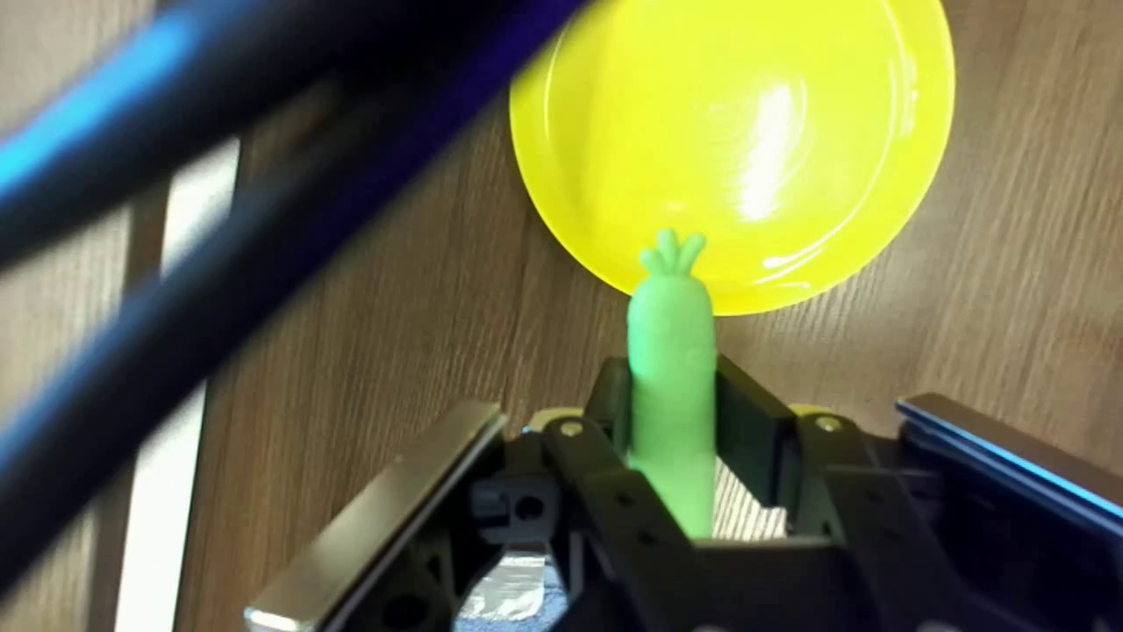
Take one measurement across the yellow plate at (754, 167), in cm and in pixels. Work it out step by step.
True size: about 18.0 cm
Edge pixels: (516, 158), (941, 158)
Size in the image = 941 - 516 = 425 px
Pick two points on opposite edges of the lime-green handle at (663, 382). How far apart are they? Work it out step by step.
True size: about 2.0 cm
Edge pixels: (632, 382), (714, 384)
Size in the image = sqrt((714 - 632)^2 + (384 - 382)^2) = 82 px
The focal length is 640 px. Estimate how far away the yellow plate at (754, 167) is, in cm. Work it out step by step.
Depth = focal length * true size / size in the image = 640 * 18.0 / 425 = 27.1 cm
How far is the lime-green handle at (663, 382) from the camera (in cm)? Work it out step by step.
Depth = focal length * true size / size in the image = 640 * 2.0 / 82 = 15.6 cm
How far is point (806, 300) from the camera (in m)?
0.298
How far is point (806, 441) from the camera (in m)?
0.121
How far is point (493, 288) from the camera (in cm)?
31.3
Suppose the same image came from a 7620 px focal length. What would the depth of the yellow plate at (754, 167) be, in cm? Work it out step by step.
Depth = focal length * true size / size in the image = 7620 * 18.0 / 425 = 322.7 cm
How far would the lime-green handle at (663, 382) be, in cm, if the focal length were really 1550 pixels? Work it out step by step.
Depth = focal length * true size / size in the image = 1550 * 2.0 / 82 = 37.8 cm
